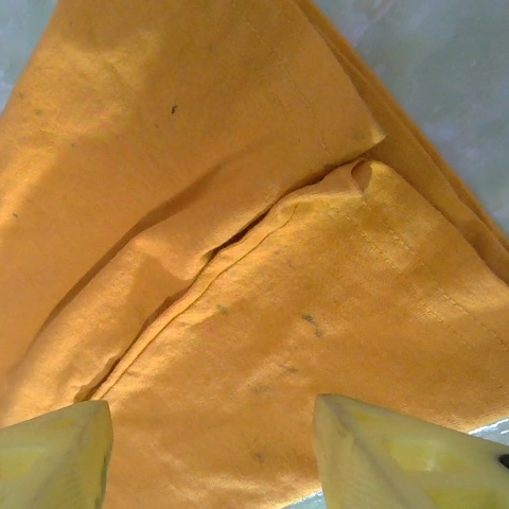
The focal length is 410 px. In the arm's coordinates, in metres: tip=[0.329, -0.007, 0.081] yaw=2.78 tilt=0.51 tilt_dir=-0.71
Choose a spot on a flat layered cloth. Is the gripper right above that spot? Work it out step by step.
Flat layered cloth: pixel (181, 211)
Going straight down, the gripper lands at: (294, 311)
Error right in the image: about -0.039 m
Error up in the image: about 0.036 m
Image right, in the arm's axes = (cos(yaw), sin(yaw)) = (cos(2.78), sin(2.78)) = (-0.935, 0.354)
Image up, in the arm's axes = (-sin(yaw), cos(yaw)) = (-0.354, -0.935)
Move = error right * image right + error up * image up = -0.039 * (-0.935, 0.354) + 0.036 * (-0.354, -0.935) = (0.024, -0.047) m
Goal = tip + move = (0.329, -0.007) + (0.024, -0.047) = (0.353, -0.054) m
Length of the move = sqrt(0.024^2 + (-0.047)^2) = 0.053 m
Lined up (within 0.02 m)? 0.053 >= 0.02, so no
